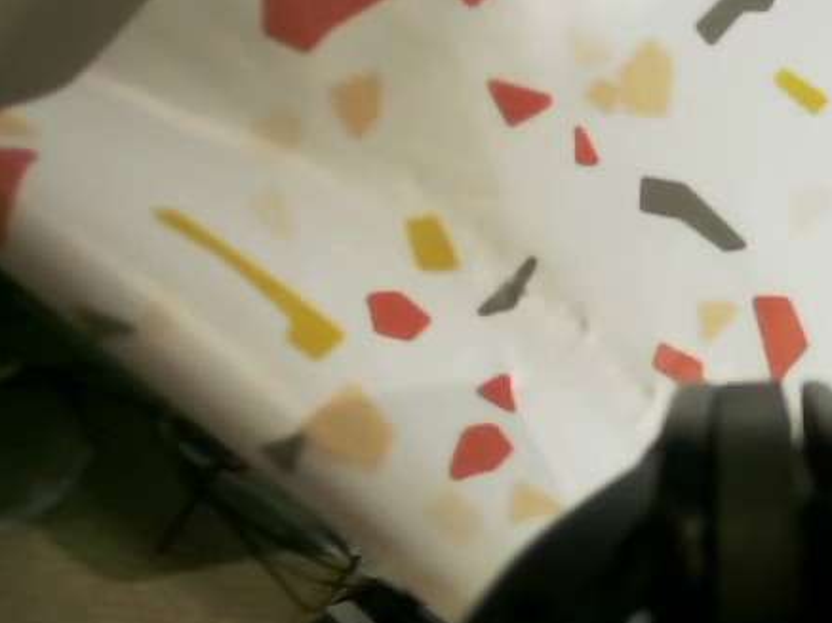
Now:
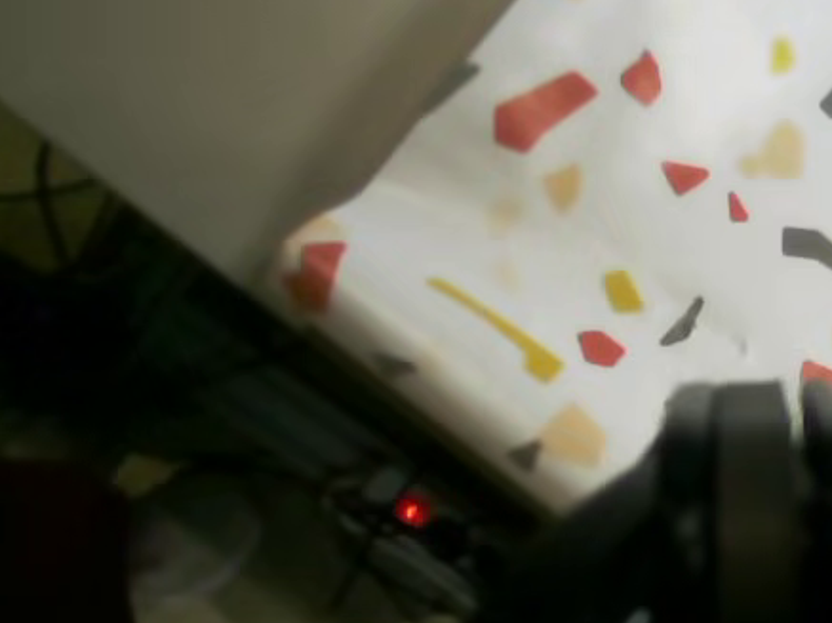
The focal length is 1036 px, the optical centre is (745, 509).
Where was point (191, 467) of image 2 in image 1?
[13, 378]
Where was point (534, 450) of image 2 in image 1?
[296, 446]
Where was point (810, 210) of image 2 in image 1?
[676, 158]
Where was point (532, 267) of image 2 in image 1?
[308, 204]
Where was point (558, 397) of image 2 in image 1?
[335, 377]
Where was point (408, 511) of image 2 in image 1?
hidden
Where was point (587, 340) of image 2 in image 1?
[379, 303]
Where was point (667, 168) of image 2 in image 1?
[496, 89]
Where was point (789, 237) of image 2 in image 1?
[648, 189]
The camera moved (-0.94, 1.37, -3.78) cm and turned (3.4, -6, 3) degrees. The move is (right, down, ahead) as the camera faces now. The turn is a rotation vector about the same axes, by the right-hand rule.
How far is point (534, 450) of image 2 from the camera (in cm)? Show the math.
Match in image 1: (296, 446)
Lens distortion: small
Corrected for the turn = (296, 446) rotated by (-3.4, 6, -3) degrees = (419, 529)
Disparity in x = 419 - 534 = -115 px
Pixels from centre = 419 - 745 = -326 px
Depth = (focal length · move right - pixels from centre · move ahead) / disparity = (1036 · (-0.94) - (-326) · (-3.78)) / (-115) = (-973.84 - 1232.28) / (-115) = -2206.12 / (-115) = 19.2 cm
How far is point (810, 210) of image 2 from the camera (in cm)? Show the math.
Match in image 1: (676, 158)
Lens distortion: small
Corrected for the turn = (676, 158) rotated by (-3.4, 6, -3) degrees = (769, 227)
Disparity in x = 769 - 810 = -41 px
Pixels from centre = 769 - 745 = 24 px
Depth = (focal length · move right - pixels from centre · move ahead) / disparity = (1036 · (-0.94) - 24 · (-3.78)) / (-41) = (-973.84 - (-90.72)) / (-41) = -883.12 / (-41) = 21.5 cm
